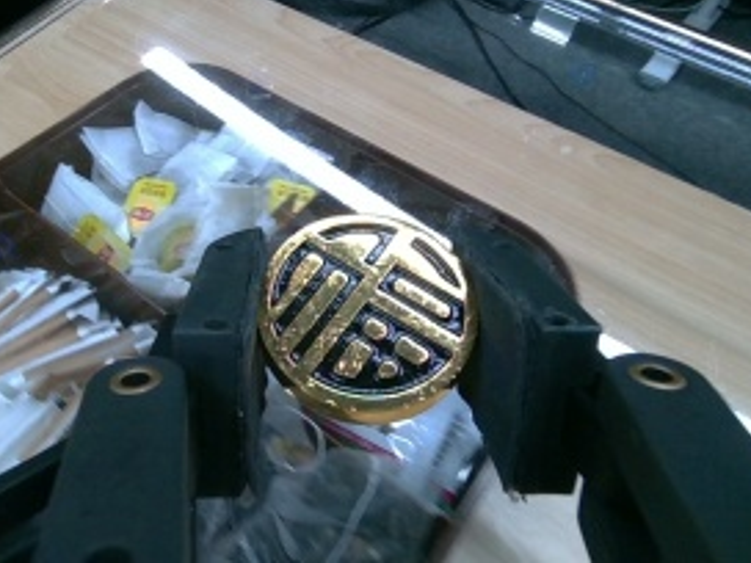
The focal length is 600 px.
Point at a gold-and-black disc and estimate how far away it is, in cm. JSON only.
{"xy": [368, 318], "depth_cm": 8.8}
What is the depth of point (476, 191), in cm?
36.3
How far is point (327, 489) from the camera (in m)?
0.200
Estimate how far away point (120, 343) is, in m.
0.234
